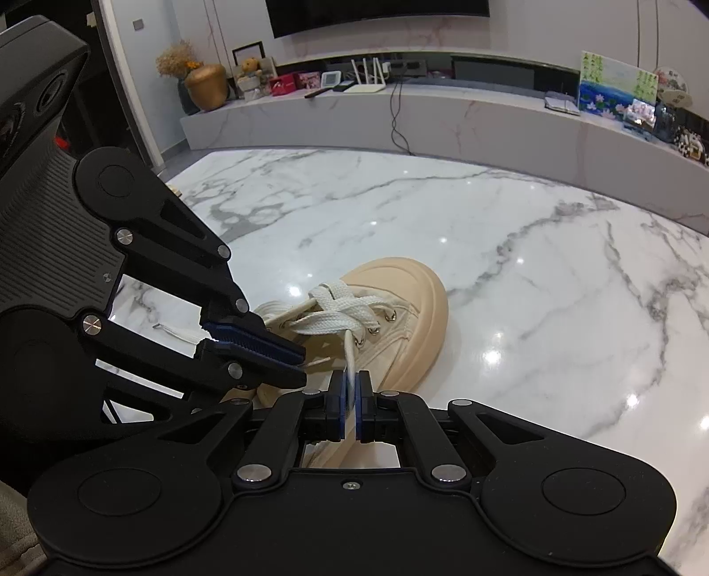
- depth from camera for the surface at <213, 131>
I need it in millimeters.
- 2086 mm
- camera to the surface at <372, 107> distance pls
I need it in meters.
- 1.428 m
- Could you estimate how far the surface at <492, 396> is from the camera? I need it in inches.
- 9.2 in
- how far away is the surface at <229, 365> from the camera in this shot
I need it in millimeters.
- 130 mm
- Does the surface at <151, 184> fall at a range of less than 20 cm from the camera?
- Yes
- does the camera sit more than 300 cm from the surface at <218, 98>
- No
